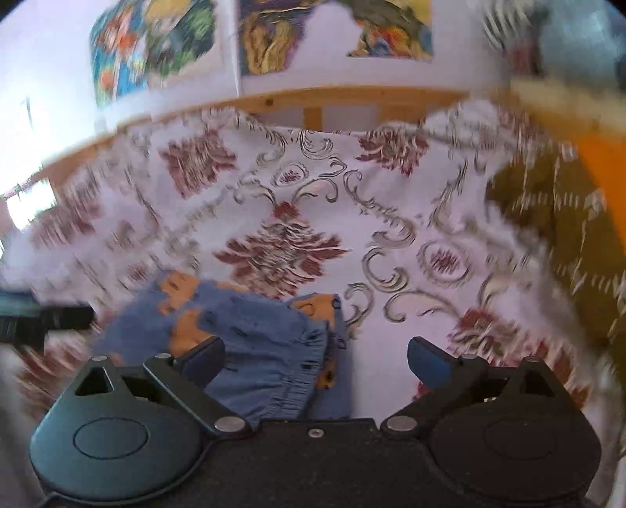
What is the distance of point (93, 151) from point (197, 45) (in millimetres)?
416

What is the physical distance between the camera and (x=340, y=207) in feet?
1.420

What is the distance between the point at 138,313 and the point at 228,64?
74.1 cm

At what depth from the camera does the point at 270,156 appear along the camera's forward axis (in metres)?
0.520

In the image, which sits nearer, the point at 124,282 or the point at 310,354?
the point at 310,354

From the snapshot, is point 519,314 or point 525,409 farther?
point 519,314

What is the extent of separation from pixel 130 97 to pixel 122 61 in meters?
0.148

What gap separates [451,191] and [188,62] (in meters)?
0.787

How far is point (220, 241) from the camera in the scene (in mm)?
401

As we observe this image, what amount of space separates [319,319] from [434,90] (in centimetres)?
68.1

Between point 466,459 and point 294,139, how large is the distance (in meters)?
0.547

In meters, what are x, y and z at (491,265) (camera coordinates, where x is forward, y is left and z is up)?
(0.288, -0.196, 0.005)

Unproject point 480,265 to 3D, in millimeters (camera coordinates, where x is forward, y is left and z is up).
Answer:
(292, -183, 4)

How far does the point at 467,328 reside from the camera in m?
0.228

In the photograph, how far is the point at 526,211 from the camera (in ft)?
0.986

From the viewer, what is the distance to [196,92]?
2.249 ft

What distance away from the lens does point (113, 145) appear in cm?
52.3

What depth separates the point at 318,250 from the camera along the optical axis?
1.179 ft

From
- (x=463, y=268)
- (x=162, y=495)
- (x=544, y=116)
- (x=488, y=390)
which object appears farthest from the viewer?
(x=544, y=116)

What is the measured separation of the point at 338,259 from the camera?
338 millimetres

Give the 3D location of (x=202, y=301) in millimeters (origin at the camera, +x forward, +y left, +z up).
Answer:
(242, 100, -28)

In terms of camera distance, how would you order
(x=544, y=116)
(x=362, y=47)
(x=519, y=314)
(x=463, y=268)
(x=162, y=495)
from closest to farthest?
(x=162, y=495) < (x=519, y=314) < (x=463, y=268) < (x=544, y=116) < (x=362, y=47)

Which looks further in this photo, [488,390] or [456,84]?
[456,84]
